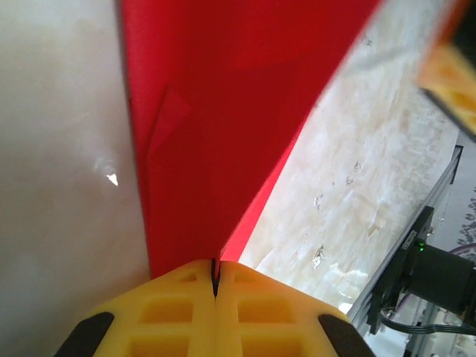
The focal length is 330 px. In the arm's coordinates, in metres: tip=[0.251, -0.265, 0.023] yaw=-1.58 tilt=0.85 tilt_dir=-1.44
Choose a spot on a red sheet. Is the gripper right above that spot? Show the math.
Red sheet: pixel (238, 38)
Going straight down, the gripper lands at: (189, 262)
Error right in the image ≈ 0.009 m
Error up in the image ≈ 0.064 m
Image right, in the arm's axes = (cos(yaw), sin(yaw)) = (cos(-1.58), sin(-1.58)) = (-0.009, -1.000)
Image up, in the arm's axes = (-sin(yaw), cos(yaw)) = (1.000, -0.009)
Move = error right × image right + error up × image up = 0.009 × (-0.009, -1.000) + 0.064 × (1.000, -0.009) = (0.064, -0.010) m
Target = tip + move = (0.251, -0.265) + (0.064, -0.010) = (0.315, -0.275) m
Distance to move = √(0.064² + (-0.010)²) = 0.065 m
Lined up (within 0.02 m)? 0.065 ≥ 0.02, so no
